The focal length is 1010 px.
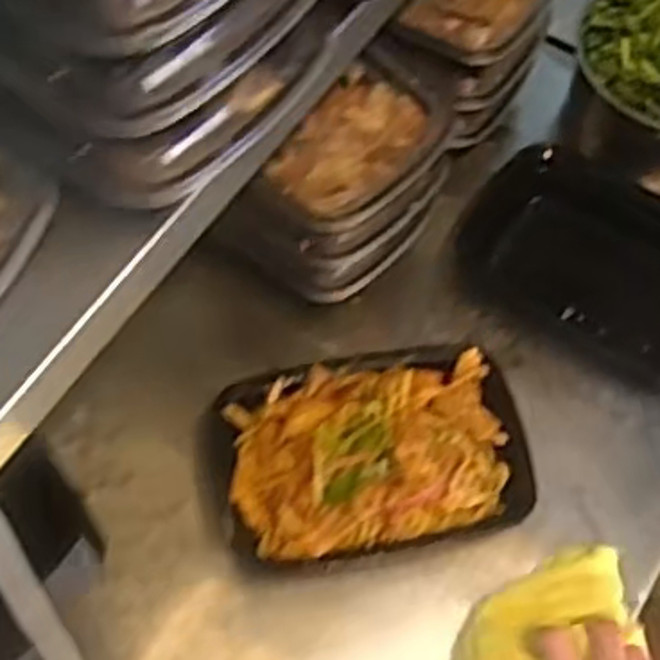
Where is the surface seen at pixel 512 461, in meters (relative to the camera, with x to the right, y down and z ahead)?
(0.121, 0.088, 0.678)

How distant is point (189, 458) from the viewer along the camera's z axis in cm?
72.1

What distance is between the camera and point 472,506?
670mm

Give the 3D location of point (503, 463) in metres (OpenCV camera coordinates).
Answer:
(0.116, 0.090, 0.680)

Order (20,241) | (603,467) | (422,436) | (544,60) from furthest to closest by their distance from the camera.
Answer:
1. (544,60)
2. (603,467)
3. (422,436)
4. (20,241)

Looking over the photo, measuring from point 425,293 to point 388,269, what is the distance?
0.03 m

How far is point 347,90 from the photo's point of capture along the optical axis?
2.269 ft

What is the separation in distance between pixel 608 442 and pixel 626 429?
1.6 centimetres

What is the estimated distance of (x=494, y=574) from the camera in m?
0.69

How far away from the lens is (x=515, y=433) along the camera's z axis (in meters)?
0.68

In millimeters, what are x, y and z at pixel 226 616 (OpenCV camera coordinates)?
(-68, 188, 660)

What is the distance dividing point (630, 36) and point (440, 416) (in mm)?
332

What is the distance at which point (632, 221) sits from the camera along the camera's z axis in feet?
2.56

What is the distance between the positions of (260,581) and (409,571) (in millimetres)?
100

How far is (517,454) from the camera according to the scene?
676 mm

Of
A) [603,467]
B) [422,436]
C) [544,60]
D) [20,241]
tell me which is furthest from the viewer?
[544,60]

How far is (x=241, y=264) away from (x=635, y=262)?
304 millimetres

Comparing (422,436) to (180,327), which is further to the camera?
(180,327)

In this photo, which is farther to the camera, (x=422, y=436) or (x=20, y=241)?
(x=422, y=436)

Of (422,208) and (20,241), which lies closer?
(20,241)

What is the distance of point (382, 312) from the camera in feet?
2.50

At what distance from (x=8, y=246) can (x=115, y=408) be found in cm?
34.2

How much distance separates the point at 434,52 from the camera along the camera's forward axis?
71.5 cm
